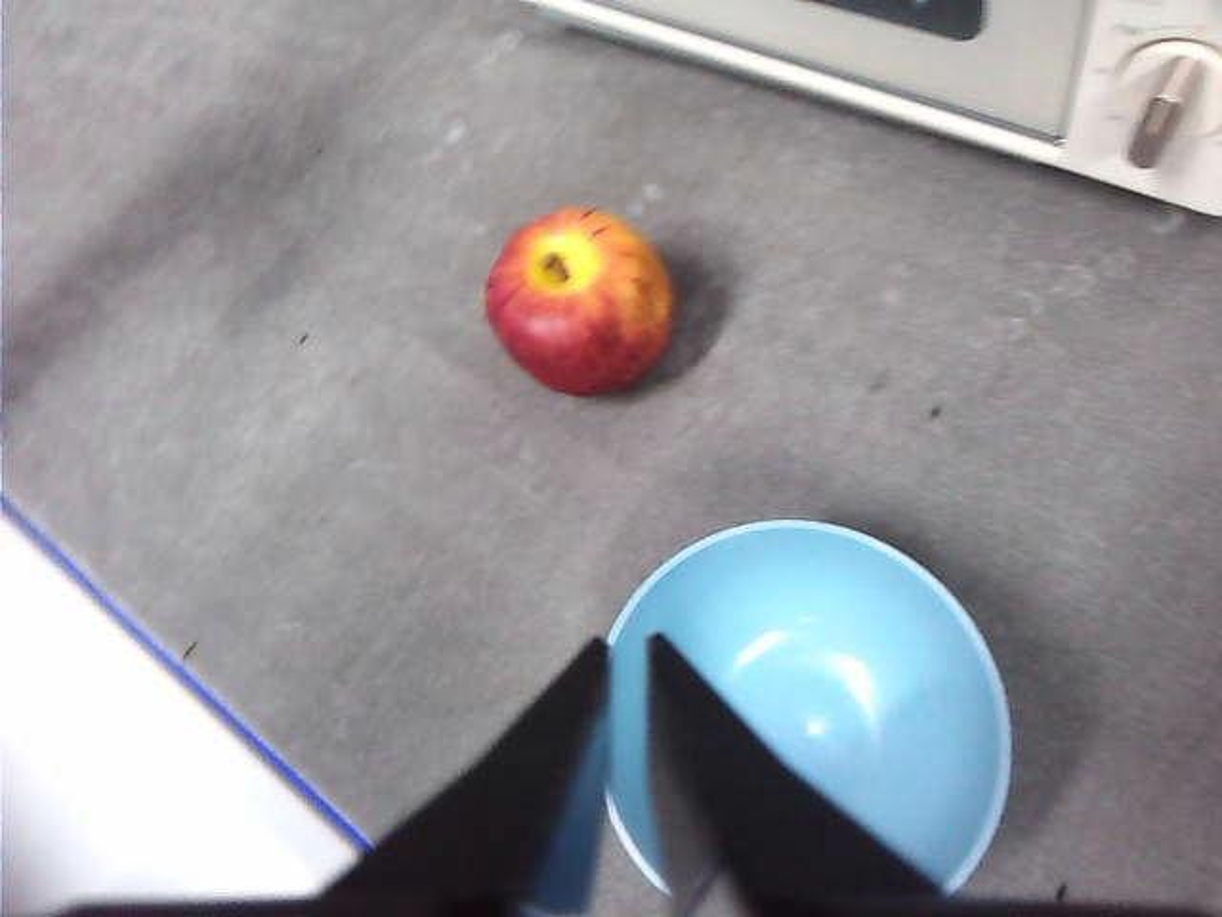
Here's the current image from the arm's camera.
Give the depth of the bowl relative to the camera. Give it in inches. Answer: about 11.9 inches
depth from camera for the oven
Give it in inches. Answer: about 12.3 inches
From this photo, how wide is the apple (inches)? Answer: about 3.0 inches
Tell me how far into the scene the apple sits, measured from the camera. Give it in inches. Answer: about 12.6 inches
